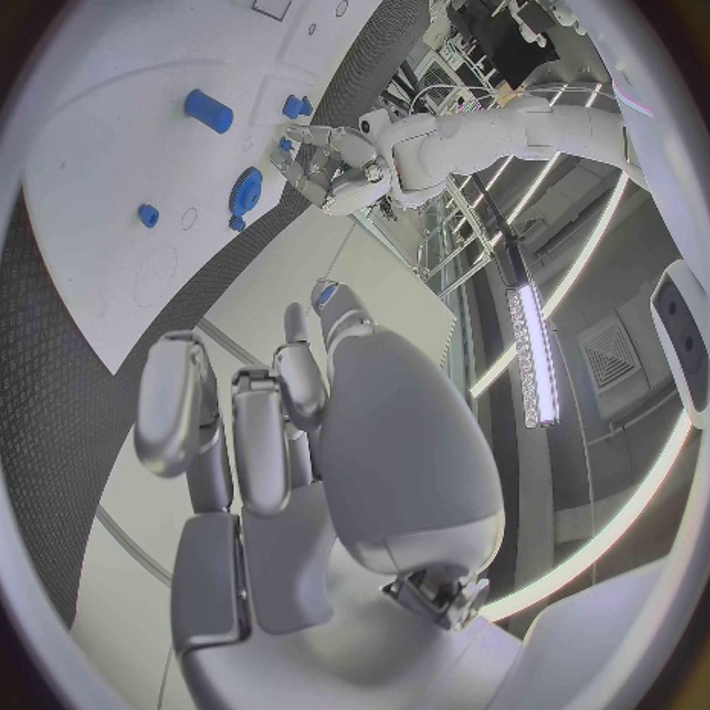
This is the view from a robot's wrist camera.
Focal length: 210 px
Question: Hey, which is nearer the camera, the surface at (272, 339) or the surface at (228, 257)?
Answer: the surface at (228, 257)

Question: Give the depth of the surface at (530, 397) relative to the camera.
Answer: 50.4 centimetres

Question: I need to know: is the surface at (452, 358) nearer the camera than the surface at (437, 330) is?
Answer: no

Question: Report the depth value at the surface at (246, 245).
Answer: 38.0 centimetres

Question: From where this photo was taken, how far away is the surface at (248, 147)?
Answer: 18.1 centimetres

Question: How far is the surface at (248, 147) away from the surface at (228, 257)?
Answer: 19.6 centimetres

